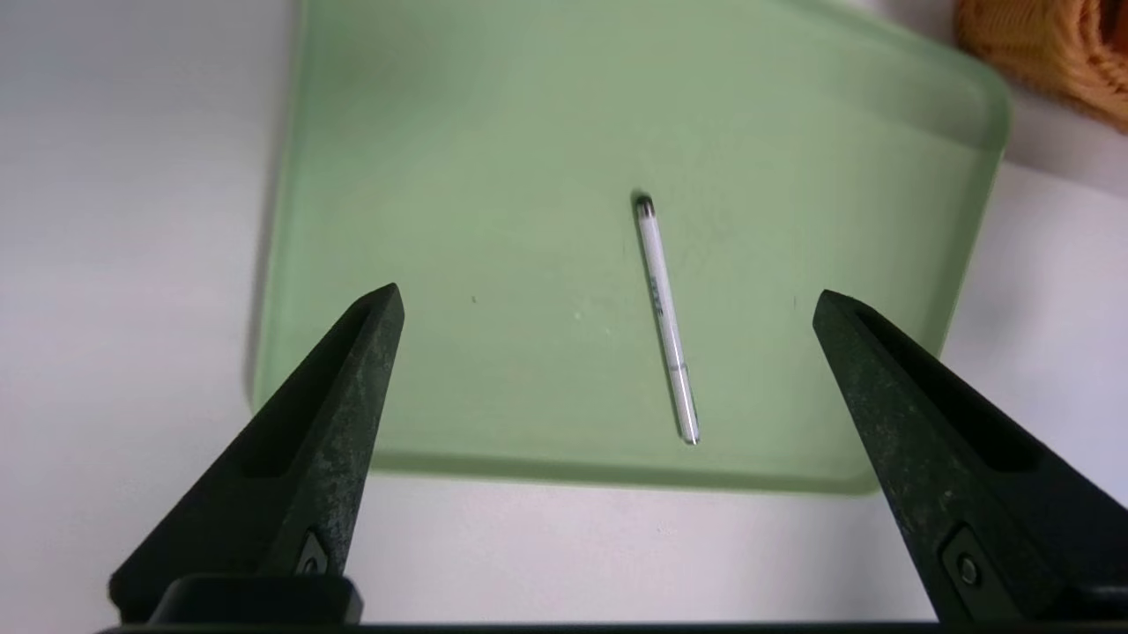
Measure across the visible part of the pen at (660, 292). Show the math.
Actual size ≈ 14.4 cm
Opposite edges: (640, 192), (691, 444)
Apparent size = √((691 − 640)² + (444 − 192)²) = 257 px
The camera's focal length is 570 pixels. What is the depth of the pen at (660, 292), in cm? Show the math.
Distance from the camera = focal length × actual size ÷ apparent size = 570 × 14.4 ÷ 257 = 31.9 cm
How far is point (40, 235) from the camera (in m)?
0.219
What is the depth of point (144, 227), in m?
0.229
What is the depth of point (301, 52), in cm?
23.3
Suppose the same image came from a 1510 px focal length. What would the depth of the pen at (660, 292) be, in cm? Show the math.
Distance from the camera = focal length × actual size ÷ apparent size = 1510 × 14.4 ÷ 257 = 84.6 cm
